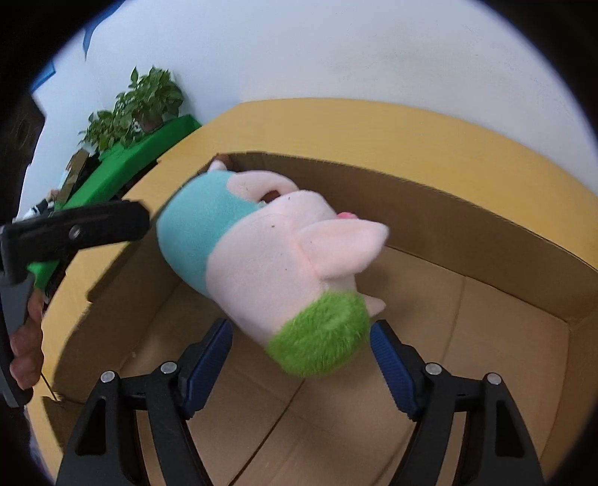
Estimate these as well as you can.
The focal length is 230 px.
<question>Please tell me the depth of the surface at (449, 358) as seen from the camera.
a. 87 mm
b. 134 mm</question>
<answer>b. 134 mm</answer>
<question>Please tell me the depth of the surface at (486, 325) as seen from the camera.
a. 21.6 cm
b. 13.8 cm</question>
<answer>b. 13.8 cm</answer>
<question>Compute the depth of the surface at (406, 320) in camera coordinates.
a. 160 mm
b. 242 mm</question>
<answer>a. 160 mm</answer>
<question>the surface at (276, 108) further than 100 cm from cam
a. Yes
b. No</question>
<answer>b. No</answer>
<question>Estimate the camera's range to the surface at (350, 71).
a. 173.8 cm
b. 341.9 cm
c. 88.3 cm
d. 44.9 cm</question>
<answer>d. 44.9 cm</answer>
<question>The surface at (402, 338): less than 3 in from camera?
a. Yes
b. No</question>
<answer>b. No</answer>
